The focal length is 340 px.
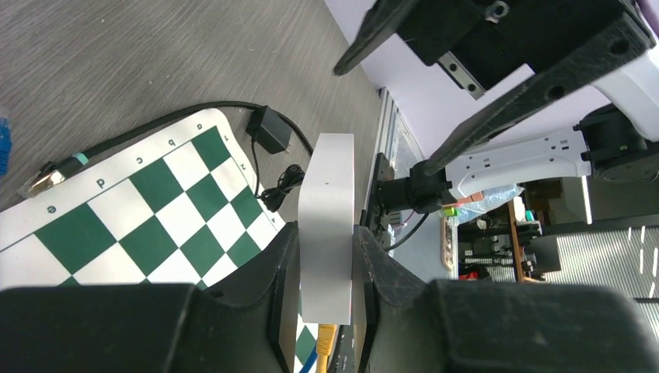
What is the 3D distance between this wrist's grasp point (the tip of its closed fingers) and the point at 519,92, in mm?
136

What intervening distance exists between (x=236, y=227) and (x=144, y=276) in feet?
0.350

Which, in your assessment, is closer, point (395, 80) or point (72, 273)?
point (72, 273)

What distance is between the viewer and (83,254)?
23.7 centimetres

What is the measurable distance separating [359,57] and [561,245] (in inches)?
182.46

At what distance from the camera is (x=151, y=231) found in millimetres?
282

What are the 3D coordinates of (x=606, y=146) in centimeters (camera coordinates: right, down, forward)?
(36.7, -5.4, 44.0)

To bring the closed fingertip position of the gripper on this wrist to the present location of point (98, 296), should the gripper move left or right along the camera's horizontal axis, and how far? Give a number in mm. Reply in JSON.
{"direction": "left", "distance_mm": 20}

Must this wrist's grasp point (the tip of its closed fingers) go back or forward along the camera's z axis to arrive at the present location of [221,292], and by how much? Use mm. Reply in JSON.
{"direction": "back", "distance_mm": 76}

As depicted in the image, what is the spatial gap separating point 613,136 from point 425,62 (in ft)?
1.184

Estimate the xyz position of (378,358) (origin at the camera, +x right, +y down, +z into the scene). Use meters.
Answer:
(0.009, 0.032, 0.063)

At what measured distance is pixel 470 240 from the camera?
3372 millimetres

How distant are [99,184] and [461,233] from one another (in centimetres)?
348.3

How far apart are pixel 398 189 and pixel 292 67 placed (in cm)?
29.0

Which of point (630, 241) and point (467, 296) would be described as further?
point (630, 241)

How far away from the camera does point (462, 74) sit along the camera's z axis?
0.240 meters

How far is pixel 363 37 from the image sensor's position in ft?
0.622

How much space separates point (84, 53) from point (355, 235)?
10.94 inches

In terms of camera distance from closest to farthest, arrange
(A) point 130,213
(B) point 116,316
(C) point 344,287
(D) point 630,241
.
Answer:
(B) point 116,316, (C) point 344,287, (A) point 130,213, (D) point 630,241

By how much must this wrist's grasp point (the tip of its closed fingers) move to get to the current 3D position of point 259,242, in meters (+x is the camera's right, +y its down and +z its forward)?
(-0.076, 0.044, 0.234)

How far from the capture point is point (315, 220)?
0.132 m

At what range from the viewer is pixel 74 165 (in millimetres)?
237

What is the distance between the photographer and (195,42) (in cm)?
36.1

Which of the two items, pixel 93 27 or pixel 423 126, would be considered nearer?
pixel 93 27

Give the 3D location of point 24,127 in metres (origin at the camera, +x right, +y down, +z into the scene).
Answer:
(-0.206, -0.040, 0.224)

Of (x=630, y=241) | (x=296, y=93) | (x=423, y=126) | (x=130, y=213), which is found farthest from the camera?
(x=630, y=241)

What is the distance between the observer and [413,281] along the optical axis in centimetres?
8.2
